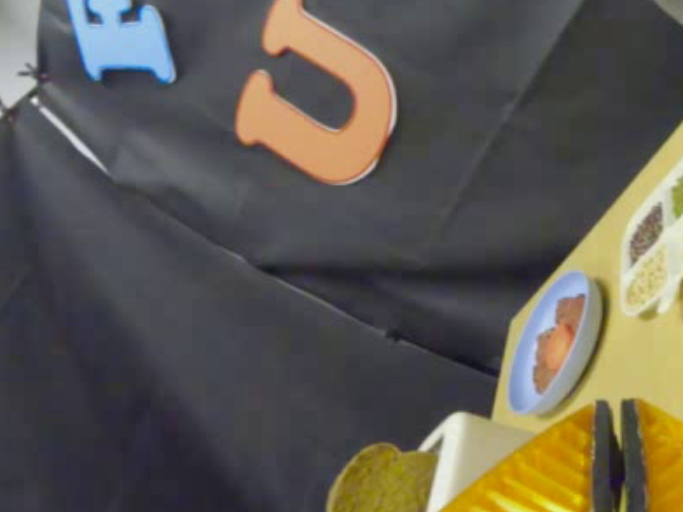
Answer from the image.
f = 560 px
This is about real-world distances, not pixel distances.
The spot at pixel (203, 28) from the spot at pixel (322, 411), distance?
approximately 0.800 m
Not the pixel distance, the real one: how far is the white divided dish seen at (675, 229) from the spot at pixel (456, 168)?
approximately 0.451 m
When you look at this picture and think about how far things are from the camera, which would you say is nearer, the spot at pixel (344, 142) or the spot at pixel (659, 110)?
the spot at pixel (659, 110)
